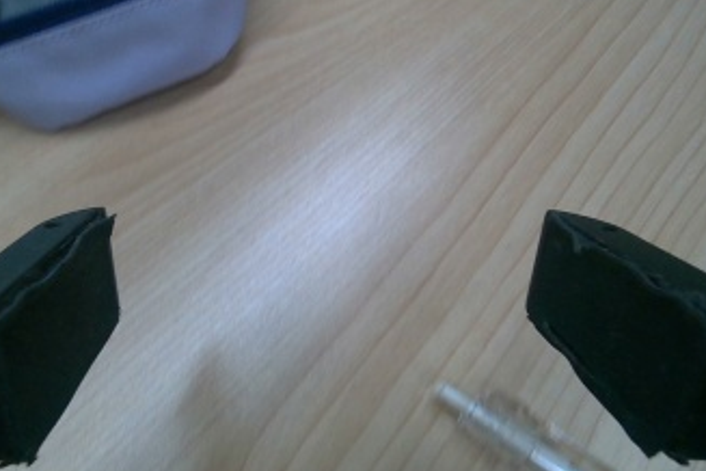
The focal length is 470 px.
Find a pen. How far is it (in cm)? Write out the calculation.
Pixel: (558, 465)
Edges: (522, 465), (547, 427)
Apparent size = √((547 - 522)² + (465 - 427)²) = 45 px
True size ≈ 1.3 cm
Distance = focal length · true size / apparent size = 470 · 1.3 / 45 = 13.6 cm
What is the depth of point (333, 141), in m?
0.177
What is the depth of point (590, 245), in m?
0.080
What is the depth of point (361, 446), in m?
0.134
